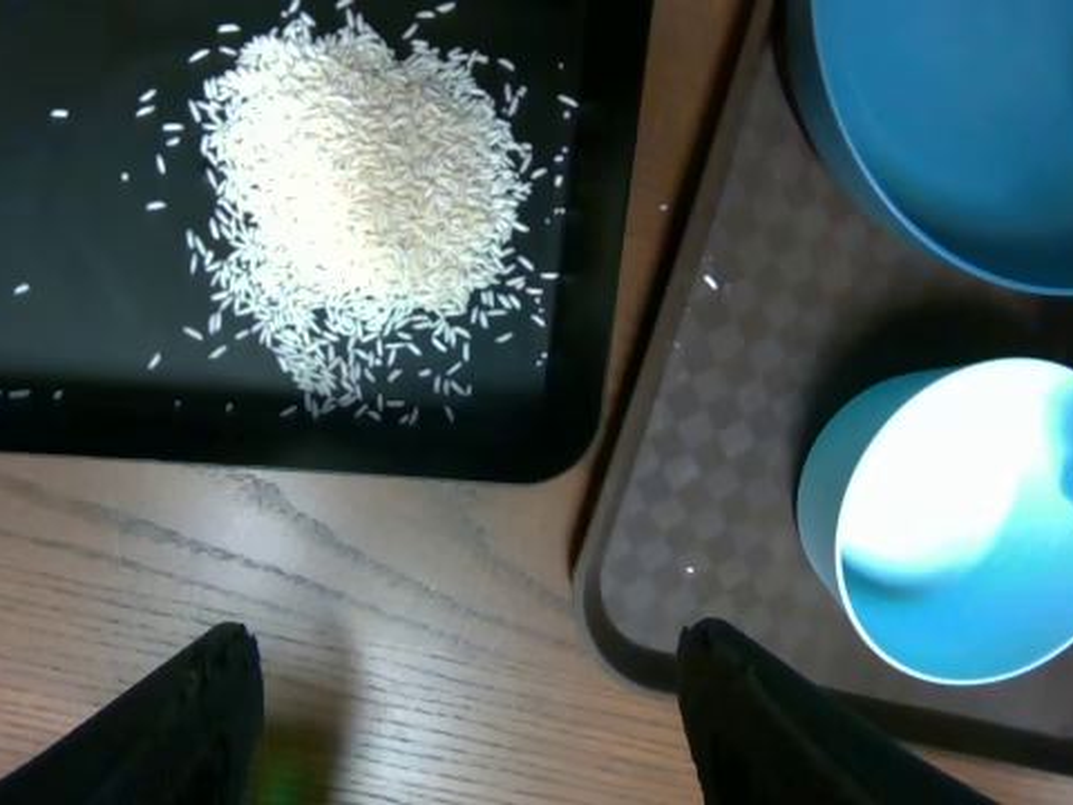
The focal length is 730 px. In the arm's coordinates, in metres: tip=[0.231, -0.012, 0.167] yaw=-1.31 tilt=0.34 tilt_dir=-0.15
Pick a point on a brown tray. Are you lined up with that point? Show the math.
Brown tray: at (832, 311)
Going straight down, the gripper lands at: (394, 426)
Offset right in the image ≈ 0.170 m
Offset up in the image ≈ 0.044 m
Image right, in the arm's axes = (cos(yaw), sin(yaw)) = (cos(-1.31), sin(-1.31)) = (0.258, -0.966)
Image up, in the arm's axes = (-sin(yaw), cos(yaw)) = (0.966, 0.258)
Move = offset right × image right + offset up × image up = 0.170 × (0.258, -0.966) + 0.044 × (0.966, 0.258) = (0.086, -0.153) m
Target = tip + move = (0.231, -0.012) + (0.086, -0.153) = (0.317, -0.165) m
Distance to move = √(0.086² + (-0.153)²) = 0.176 m
Lined up (within 0.02 m)? 0.176 ≥ 0.02, so no
